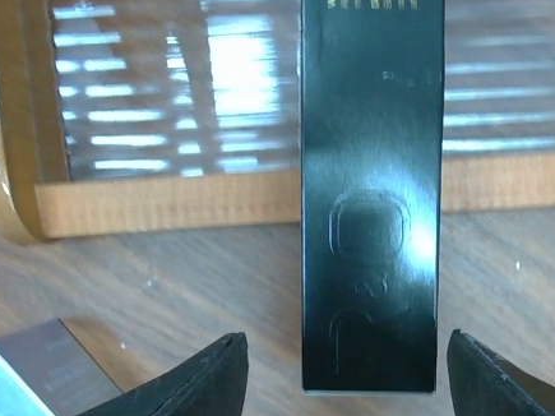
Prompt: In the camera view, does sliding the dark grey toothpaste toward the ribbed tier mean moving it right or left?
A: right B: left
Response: B

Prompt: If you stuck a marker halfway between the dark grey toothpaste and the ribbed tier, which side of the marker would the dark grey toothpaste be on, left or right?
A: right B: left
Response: A

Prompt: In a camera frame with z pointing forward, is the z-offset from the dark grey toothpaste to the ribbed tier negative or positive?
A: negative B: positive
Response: B

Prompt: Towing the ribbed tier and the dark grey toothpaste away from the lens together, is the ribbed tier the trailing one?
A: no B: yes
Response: A

